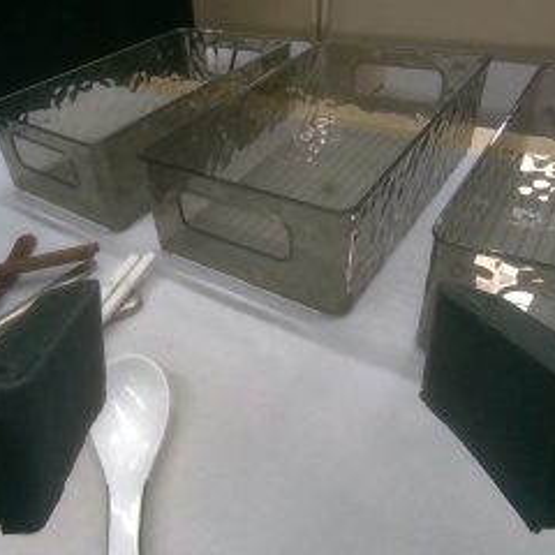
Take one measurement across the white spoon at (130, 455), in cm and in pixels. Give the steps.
Real size ≈ 3.0 cm
Edge pixels: (96, 448), (155, 461)
Size in pixels = √((155 - 96)² + (461 - 448)²) = 60 px
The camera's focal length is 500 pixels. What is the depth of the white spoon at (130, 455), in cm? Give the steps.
Depth = focal length · real size / size in pixels = 500 · 3.0 / 60 = 25.0 cm
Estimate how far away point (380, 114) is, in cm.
47.7
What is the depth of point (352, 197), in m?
0.40
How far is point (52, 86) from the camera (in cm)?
46.7
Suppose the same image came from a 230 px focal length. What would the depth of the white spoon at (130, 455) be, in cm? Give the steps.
Depth = focal length · real size / size in pixels = 230 · 3.0 / 60 = 11.5 cm
